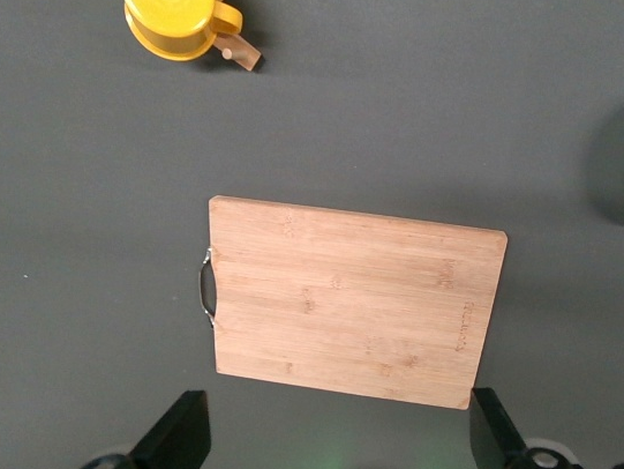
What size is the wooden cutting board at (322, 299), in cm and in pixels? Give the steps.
Actual size ≈ 32.5 cm
Opposite edges: (216, 285), (488, 321)
Size in pixels = √((488 - 216)² + (321 - 285)²) = 274 px
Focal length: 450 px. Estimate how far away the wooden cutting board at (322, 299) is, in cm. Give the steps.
Depth = focal length × actual size / size in pixels = 450 × 32.5 / 274 = 53.4 cm
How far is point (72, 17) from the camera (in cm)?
45.1
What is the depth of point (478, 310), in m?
0.51
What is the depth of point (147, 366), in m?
0.60
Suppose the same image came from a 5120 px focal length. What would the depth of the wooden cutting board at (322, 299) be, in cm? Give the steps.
Depth = focal length × actual size / size in pixels = 5120 × 32.5 / 274 = 607.3 cm
